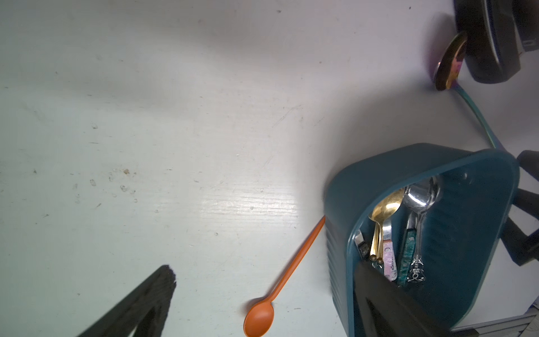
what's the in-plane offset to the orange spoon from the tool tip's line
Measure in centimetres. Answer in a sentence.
Move 1.1 cm left and 19.0 cm down to align with the orange spoon.
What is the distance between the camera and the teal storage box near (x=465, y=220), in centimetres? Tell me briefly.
Depth: 22.6 cm.
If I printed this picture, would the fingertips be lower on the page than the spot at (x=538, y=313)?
No.
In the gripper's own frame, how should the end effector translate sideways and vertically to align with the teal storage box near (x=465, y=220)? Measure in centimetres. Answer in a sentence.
To center the teal storage box near (x=465, y=220) on the tool axis, the gripper moves 23.7 cm right and 6.8 cm down.
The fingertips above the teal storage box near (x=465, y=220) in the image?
No.
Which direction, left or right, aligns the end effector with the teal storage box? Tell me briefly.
Right.
